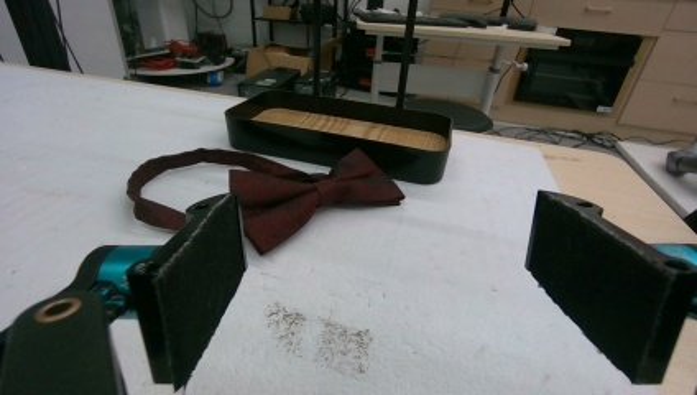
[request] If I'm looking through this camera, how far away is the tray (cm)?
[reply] 29.3 cm or so.
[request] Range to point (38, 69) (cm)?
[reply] 51.5 cm or so.
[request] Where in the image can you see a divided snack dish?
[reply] No divided snack dish in view, so I can't say.
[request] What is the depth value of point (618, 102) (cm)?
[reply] Roughly 218.7 cm from the viewpoint.
